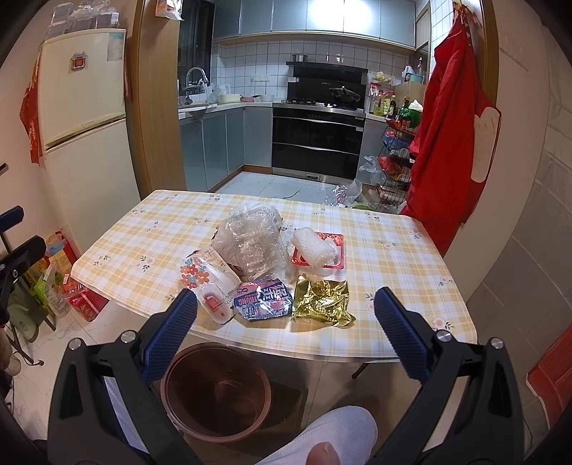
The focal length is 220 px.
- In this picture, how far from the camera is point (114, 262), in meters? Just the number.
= 0.516
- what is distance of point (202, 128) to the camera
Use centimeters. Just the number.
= 148.9
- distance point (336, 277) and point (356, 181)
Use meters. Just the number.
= 1.319
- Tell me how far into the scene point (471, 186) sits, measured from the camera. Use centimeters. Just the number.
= 57.1
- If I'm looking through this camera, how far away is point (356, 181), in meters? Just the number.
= 1.678
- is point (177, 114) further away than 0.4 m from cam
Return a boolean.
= True
